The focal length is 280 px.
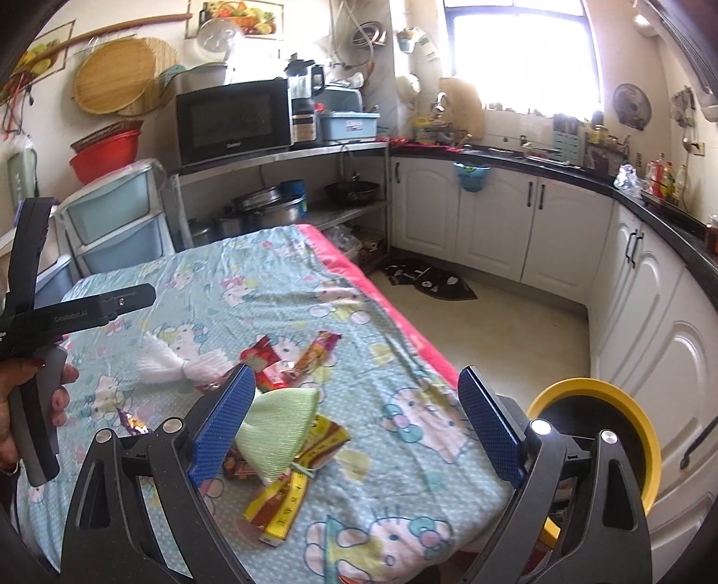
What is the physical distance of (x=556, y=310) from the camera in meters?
1.228

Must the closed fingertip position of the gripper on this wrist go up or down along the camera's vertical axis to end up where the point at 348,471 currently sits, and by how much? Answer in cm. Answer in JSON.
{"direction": "down", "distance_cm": 12.0}

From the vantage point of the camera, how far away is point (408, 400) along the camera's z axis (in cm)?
27.3

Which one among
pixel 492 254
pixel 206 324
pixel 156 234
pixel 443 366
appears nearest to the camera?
pixel 443 366

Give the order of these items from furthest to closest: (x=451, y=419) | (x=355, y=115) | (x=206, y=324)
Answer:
(x=355, y=115)
(x=206, y=324)
(x=451, y=419)

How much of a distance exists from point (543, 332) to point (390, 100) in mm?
1682

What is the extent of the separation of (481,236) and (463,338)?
0.581 meters

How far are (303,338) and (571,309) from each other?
4.823ft

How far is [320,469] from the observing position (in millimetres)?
211

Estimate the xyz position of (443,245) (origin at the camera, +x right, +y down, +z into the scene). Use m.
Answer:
(0.507, -0.289, 1.533)

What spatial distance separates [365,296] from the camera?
432 mm

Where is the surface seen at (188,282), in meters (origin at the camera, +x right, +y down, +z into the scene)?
(-0.363, -0.028, 0.515)

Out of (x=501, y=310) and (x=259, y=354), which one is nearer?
(x=259, y=354)

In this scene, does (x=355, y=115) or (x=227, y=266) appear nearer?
(x=227, y=266)

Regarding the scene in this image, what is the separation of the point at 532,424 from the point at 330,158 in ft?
5.926

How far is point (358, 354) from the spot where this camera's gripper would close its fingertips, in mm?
211

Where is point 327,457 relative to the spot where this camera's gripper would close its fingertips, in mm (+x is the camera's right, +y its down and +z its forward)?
(-27, 106, 81)

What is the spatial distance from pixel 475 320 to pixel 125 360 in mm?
1326

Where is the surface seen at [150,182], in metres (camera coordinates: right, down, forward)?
(-0.670, -0.366, 0.650)

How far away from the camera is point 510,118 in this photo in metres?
1.324

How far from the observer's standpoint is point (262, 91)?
2.264 ft

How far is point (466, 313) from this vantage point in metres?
1.298

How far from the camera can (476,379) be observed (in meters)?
0.093

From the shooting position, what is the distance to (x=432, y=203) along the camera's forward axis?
4.736ft

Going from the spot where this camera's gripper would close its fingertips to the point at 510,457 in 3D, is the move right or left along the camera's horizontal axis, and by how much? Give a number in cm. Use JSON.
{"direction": "right", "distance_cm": 4.4}

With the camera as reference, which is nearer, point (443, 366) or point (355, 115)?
point (443, 366)
